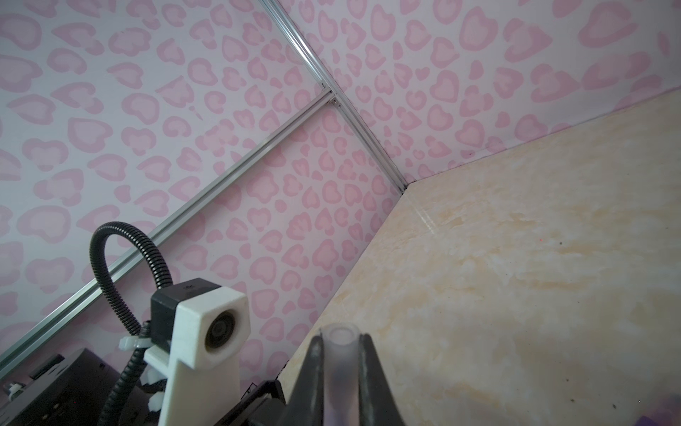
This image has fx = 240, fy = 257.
<question>Okay, how far behind the cap seen at column 339, row 365 does the spot at column 333, row 311 sit? [cm] Roughly is fine. Just the number.</question>
<answer>48</answer>
<question>Okay, how far behind the spot at column 72, row 316 does the spot at column 311, row 23 sit? [cm] Roughly is fine. Just the number.</question>
<answer>27</answer>
<question>Okay, how far behind the spot at column 553, row 285 does the spot at column 95, row 59 sit? [cm] Roughly is fine. Just the number.</question>
<answer>25</answer>
<question>Okay, how far behind the spot at column 97, row 116 does the spot at column 417, row 151 sit? [cm] Roughly is fine. Just the number.</question>
<answer>24</answer>
